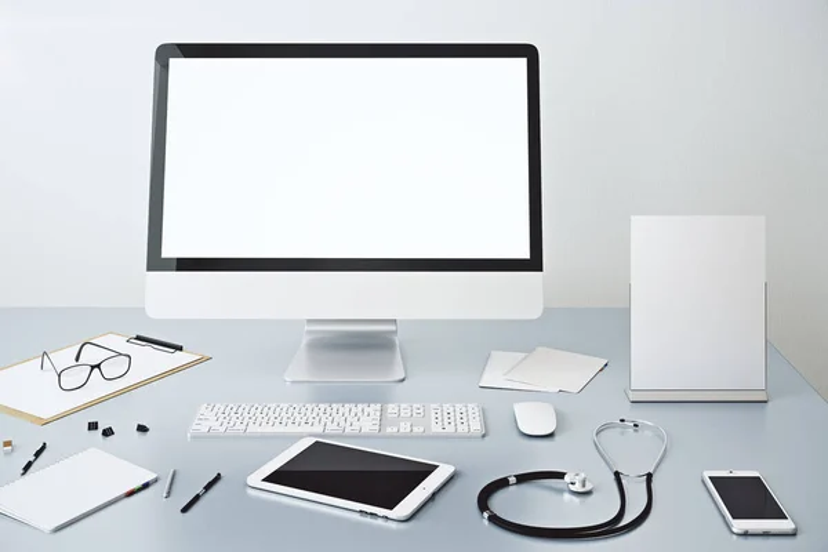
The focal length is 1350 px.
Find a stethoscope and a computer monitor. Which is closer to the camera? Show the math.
Stethoscope: pixel (580, 487), depth ≈ 181.6 cm
Computer monitor: pixel (345, 191), depth ≈ 221.3 cm
Comparison: 181.6 < 221.3
Closer: stethoscope
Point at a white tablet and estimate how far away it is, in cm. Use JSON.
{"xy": [352, 479], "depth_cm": 183.5}
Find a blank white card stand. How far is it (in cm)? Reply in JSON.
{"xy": [697, 309], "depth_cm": 212.1}
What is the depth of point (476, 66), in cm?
221.4
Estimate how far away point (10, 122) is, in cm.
274.6
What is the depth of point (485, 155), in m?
2.209
